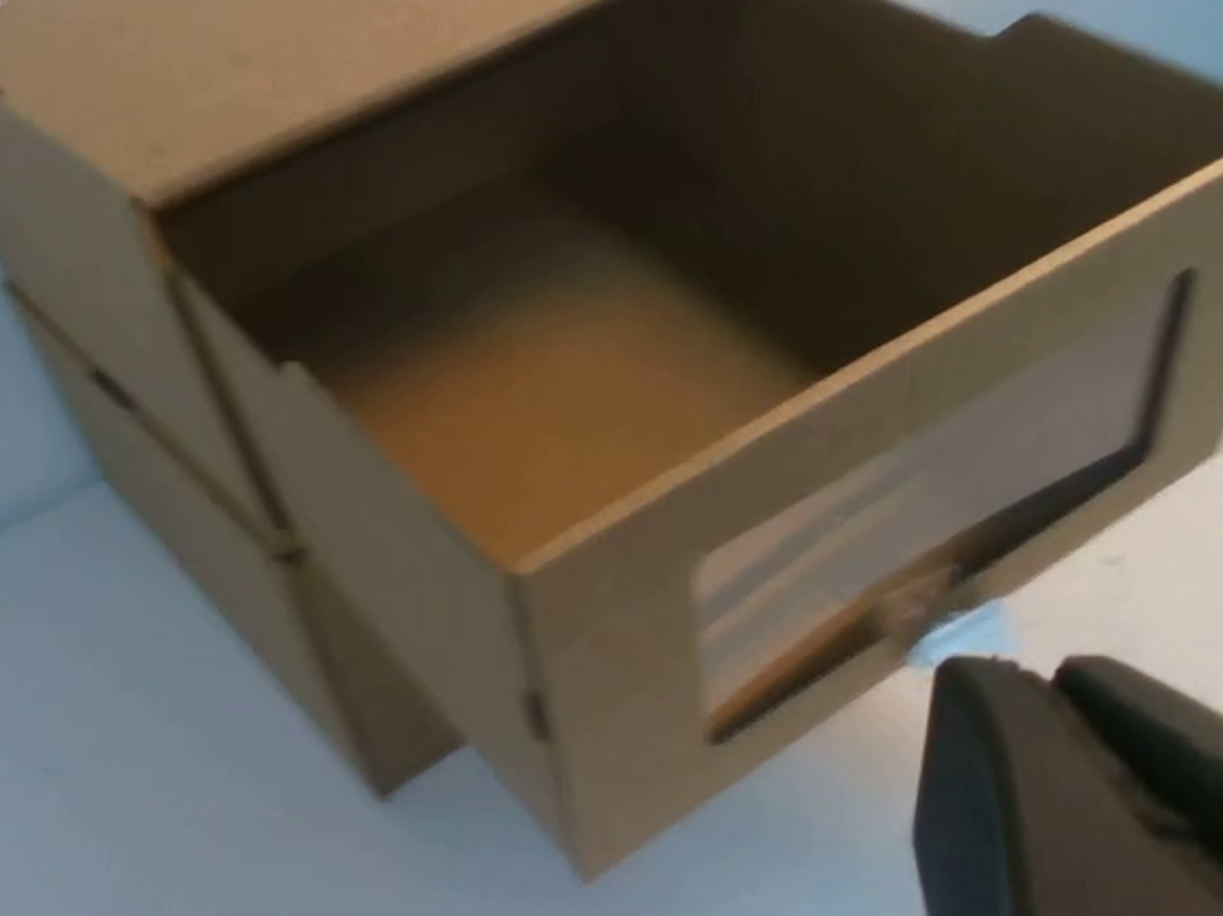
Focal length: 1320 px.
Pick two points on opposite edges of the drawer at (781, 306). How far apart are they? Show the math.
Real size ≈ 25.3 cm
Endpoints: (355, 597), (1144, 59)
Size in the image = √((1144 − 355)² + (597 − 59)²) = 955 px
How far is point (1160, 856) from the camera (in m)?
0.083
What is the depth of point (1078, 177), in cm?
38.5
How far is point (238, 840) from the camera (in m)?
0.462
